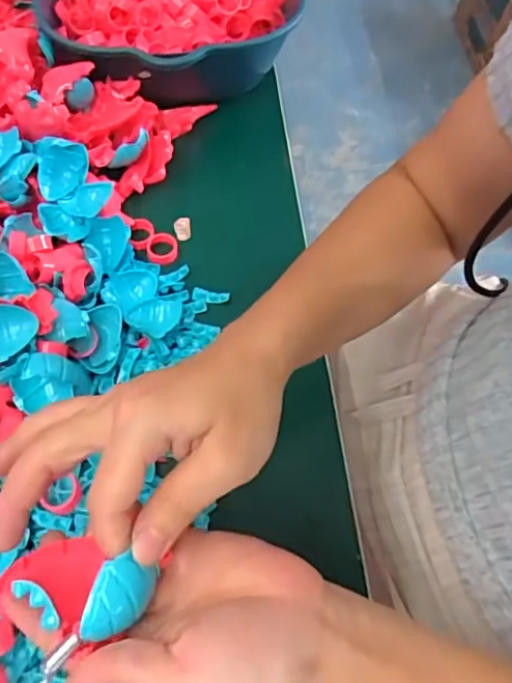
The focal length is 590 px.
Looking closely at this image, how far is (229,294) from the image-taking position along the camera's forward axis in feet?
1.568

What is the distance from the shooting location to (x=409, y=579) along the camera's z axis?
44.1 cm

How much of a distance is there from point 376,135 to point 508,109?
1338 millimetres

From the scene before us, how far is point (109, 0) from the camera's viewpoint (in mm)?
509

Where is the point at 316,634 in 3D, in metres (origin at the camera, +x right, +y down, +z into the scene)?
(0.023, 0.118, 0.265)

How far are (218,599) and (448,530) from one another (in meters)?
0.176

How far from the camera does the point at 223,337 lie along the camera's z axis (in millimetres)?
322

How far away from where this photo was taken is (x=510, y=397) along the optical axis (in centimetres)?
37.4

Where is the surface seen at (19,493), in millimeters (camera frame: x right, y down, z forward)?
(-106, 67, 262)

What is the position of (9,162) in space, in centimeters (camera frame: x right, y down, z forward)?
(-20.0, -14.6, 45.0)

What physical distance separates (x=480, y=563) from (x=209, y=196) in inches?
13.16

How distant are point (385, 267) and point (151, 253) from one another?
0.661 ft

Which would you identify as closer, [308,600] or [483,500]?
[308,600]

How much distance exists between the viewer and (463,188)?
0.377 meters

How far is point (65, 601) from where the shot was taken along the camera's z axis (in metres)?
0.277

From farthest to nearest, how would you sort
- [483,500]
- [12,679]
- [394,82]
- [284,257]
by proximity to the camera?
[394,82] → [284,257] → [483,500] → [12,679]

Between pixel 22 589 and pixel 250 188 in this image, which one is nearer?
pixel 22 589

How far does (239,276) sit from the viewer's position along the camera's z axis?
48.5 centimetres

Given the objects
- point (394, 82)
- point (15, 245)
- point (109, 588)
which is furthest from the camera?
point (394, 82)

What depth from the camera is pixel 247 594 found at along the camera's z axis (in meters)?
0.277

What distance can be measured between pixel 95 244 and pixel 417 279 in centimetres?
25.1

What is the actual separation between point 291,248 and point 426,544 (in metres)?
0.233

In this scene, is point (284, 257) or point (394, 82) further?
point (394, 82)
